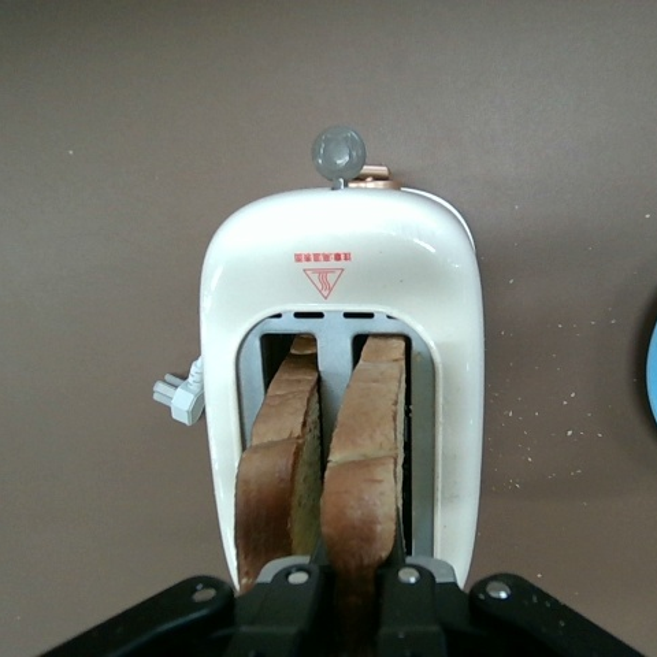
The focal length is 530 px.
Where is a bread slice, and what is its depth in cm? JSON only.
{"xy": [360, 505], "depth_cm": 12.4}
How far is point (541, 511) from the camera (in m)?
0.417
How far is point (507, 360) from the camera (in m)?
0.390
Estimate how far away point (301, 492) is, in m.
0.203
